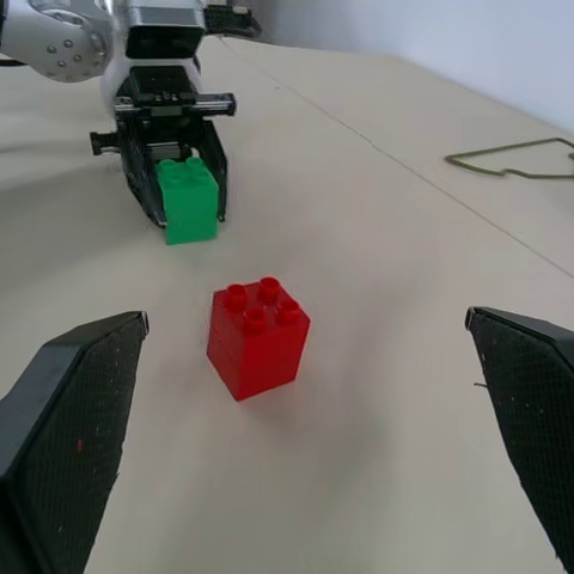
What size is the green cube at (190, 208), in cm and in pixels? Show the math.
Physical span ≈ 4.8 cm
Edges: (185, 161), (194, 240)
Span in pixels = √((194 - 185)² + (240 - 161)²) = 80 px
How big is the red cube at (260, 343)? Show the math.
Physical span ≈ 5.0 cm
Edges: (239, 285), (277, 387)
Span in pixels = √((277 - 239)² + (387 - 285)²) = 109 px
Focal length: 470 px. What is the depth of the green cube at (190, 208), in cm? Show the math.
Distance from the camera = focal length · physical span / span in pixels = 470 · 4.8 / 80 = 28.2 cm
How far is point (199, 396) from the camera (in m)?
0.203
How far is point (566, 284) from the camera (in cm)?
33.0
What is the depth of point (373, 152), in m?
0.485
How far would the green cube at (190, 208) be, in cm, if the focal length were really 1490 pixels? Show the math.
Distance from the camera = focal length · physical span / span in pixels = 1490 · 4.8 / 80 = 89.4 cm
